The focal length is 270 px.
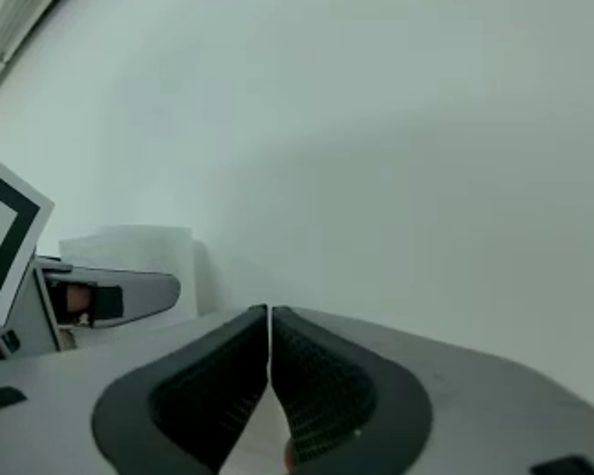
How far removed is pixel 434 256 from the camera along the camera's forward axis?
19.2cm

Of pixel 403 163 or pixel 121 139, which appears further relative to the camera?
pixel 121 139

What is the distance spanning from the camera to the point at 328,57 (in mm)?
221

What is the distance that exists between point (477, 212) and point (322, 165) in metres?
0.123

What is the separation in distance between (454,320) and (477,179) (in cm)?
9.9

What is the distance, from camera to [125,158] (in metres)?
0.317

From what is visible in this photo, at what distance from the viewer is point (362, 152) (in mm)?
211

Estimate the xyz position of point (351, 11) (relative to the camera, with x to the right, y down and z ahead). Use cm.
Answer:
(6.1, -21.6, 21.1)

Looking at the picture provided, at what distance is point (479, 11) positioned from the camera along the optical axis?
0.555 feet

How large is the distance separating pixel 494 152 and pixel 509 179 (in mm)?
23

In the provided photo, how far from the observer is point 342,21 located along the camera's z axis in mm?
215

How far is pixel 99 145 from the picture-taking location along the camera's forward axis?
0.344 metres

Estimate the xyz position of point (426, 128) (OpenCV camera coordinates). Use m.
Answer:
(0.102, -0.079, 0.193)

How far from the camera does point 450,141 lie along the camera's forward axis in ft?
0.616

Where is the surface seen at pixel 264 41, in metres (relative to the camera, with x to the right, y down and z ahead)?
(-0.032, -0.210, 0.245)

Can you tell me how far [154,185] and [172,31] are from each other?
232 mm

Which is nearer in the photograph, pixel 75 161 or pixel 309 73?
pixel 309 73

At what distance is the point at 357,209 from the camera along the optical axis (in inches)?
8.32

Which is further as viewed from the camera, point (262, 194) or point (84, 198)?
point (84, 198)

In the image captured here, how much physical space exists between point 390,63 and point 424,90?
40 mm

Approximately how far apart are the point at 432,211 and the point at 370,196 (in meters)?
0.047
